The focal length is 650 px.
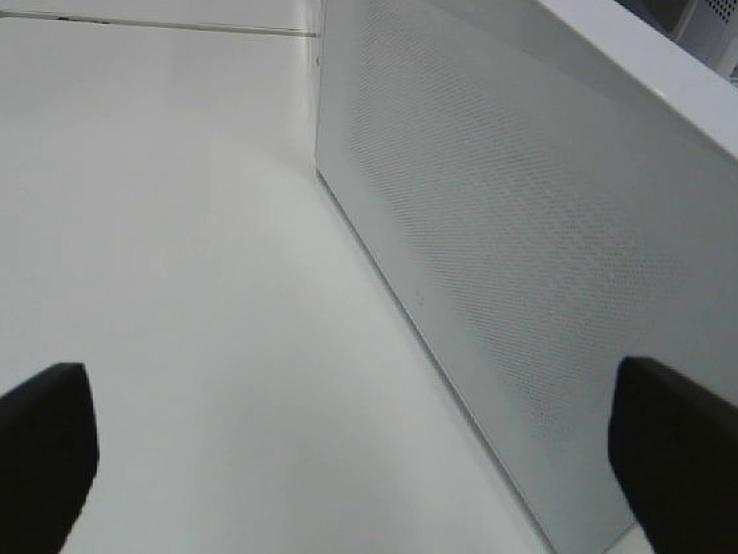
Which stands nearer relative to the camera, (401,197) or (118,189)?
(401,197)

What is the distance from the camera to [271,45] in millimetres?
655

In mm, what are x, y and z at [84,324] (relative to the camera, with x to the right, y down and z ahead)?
(-184, 31, 425)

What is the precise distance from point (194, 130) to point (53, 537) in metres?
0.493

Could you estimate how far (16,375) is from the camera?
1.305 feet

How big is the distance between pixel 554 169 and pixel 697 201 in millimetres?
66

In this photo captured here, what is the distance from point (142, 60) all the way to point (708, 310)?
1.850 feet

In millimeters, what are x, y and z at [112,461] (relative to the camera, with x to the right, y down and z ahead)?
(-142, 102, 370)

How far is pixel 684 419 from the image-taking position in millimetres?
101

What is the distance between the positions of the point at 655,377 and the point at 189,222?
0.426m

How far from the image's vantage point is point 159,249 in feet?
1.546

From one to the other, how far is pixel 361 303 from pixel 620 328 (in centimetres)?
22.3

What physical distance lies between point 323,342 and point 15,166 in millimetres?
292

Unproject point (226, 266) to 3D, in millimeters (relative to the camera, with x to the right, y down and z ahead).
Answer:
(-102, -8, 466)

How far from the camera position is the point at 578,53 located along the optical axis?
228mm

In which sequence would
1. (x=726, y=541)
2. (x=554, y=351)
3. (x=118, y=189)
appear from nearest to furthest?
1. (x=726, y=541)
2. (x=554, y=351)
3. (x=118, y=189)

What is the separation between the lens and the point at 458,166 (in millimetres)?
327

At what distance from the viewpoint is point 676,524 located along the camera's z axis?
105 millimetres

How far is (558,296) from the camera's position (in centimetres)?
28.5

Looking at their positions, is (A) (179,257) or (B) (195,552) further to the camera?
(A) (179,257)

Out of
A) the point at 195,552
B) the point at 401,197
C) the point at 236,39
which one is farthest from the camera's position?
the point at 236,39

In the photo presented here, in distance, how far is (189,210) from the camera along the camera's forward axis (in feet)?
1.636
